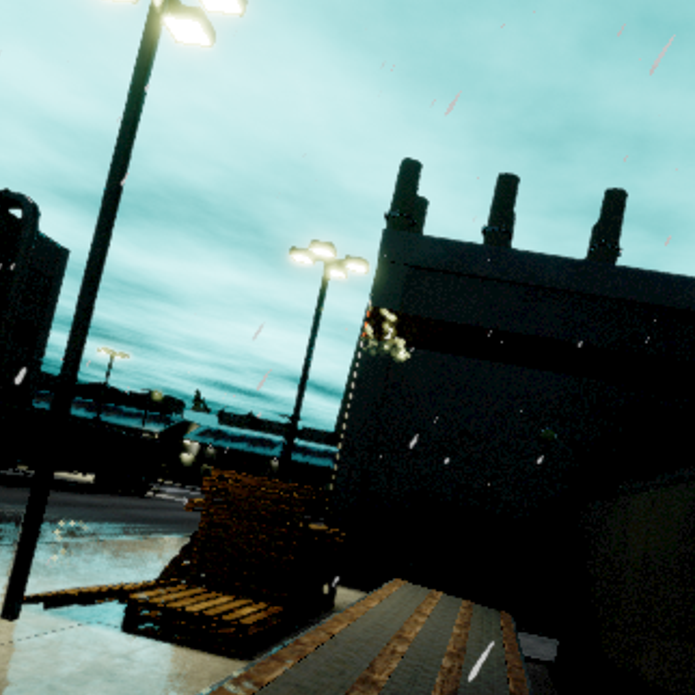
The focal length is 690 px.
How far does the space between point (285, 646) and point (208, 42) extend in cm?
1078

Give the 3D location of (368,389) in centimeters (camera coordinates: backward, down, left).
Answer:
(-2099, 138, -71)

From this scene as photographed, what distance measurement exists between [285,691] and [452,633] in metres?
4.09

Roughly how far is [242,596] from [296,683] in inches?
324

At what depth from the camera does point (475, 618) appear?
376 inches

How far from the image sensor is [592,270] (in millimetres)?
20463

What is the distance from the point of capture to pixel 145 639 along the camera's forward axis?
33.2ft

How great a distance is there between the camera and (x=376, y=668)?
5280 millimetres

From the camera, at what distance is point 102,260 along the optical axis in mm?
11032

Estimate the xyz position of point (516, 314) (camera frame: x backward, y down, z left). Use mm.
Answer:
(-20864, -911, -5205)

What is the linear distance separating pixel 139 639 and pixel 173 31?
993 centimetres

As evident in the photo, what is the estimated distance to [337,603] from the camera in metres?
16.5

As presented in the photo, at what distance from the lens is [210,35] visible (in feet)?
42.1

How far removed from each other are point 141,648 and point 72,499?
2754 centimetres

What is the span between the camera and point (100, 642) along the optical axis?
9.59 m

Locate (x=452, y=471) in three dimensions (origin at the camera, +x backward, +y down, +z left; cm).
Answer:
(-2005, 376, -318)

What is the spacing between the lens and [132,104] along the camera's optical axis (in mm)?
11458

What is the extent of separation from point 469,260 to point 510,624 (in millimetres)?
13416
